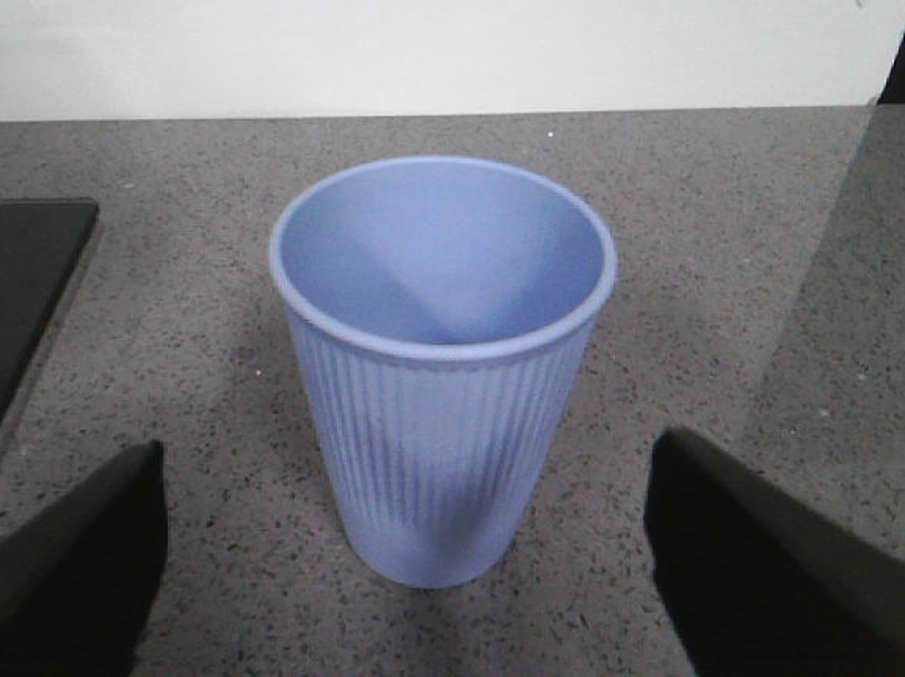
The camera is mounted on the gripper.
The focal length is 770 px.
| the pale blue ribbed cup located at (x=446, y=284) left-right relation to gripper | Right |
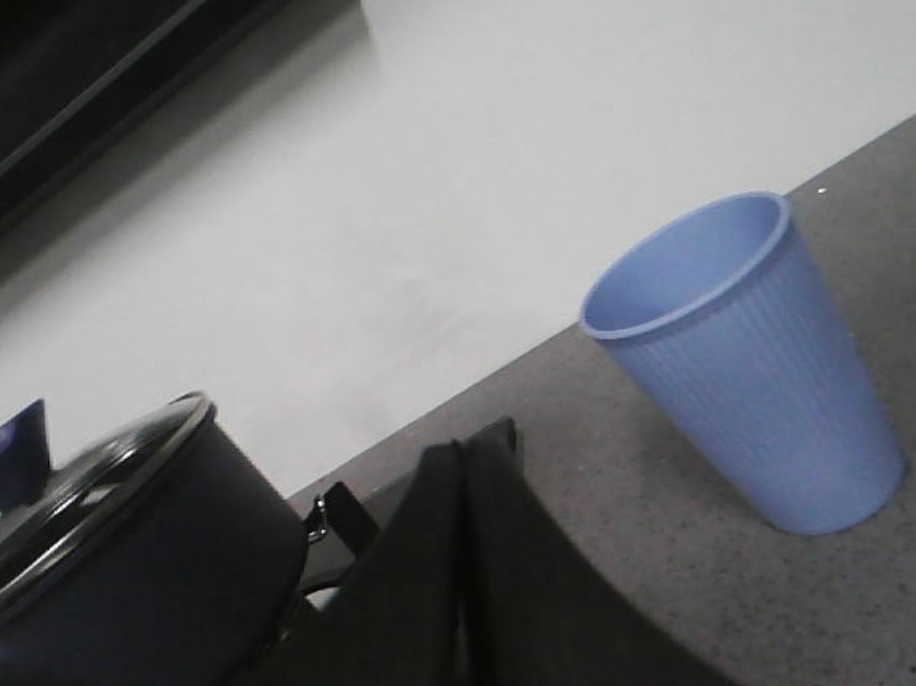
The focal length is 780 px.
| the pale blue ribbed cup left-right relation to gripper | Right |
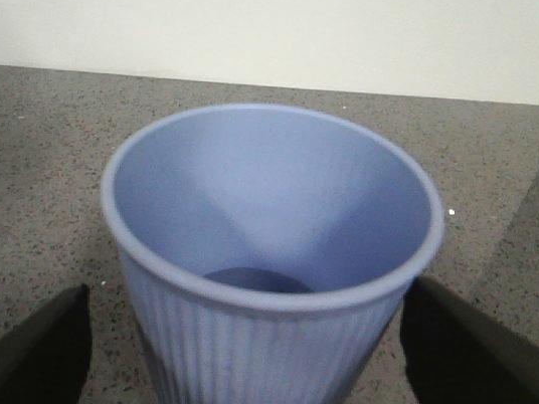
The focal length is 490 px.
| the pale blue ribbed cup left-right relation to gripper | Right |
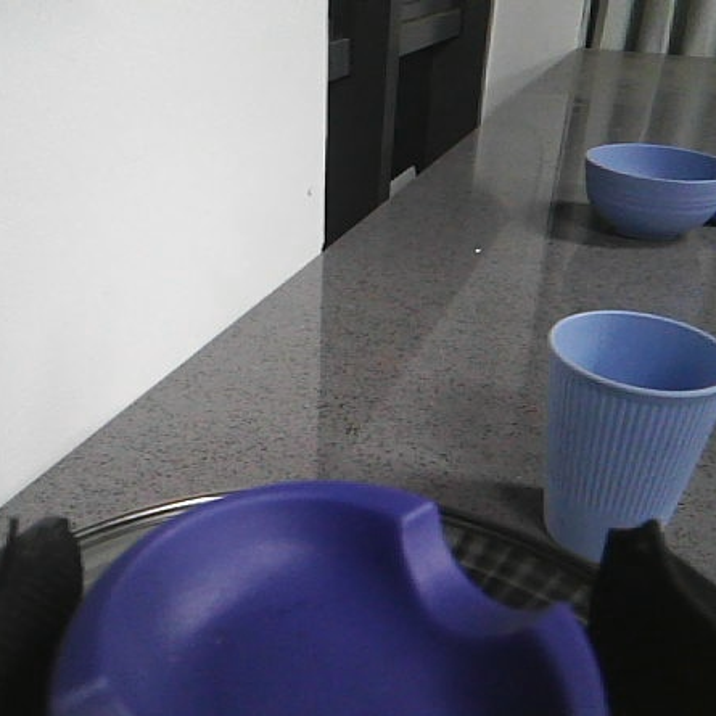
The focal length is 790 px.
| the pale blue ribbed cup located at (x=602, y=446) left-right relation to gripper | Right |
